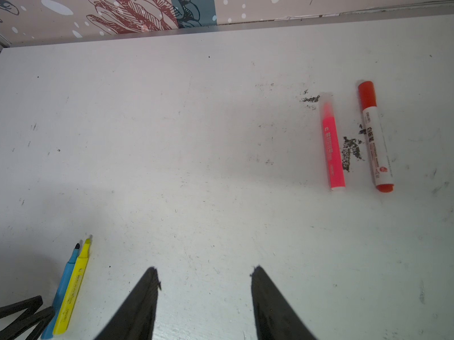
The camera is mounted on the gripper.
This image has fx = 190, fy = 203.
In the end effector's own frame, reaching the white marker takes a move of 22 centimeters to the right, 1 centimeter up and 17 centimeters forward.
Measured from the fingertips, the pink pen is 24 centimeters away.
